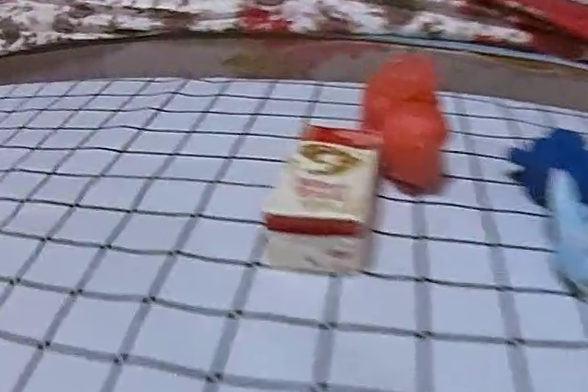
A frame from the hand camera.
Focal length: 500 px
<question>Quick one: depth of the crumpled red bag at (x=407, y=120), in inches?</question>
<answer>12.1 inches</answer>
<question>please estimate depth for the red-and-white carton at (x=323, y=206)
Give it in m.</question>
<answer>0.248 meters</answer>
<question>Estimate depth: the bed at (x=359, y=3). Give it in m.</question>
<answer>0.500 meters</answer>
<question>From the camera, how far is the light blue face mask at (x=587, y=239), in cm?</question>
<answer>24.9 centimeters</answer>
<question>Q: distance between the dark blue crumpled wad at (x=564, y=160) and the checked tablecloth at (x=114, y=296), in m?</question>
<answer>0.279 meters</answer>
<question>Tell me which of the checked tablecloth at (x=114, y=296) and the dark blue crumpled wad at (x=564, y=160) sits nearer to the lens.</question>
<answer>The checked tablecloth</answer>
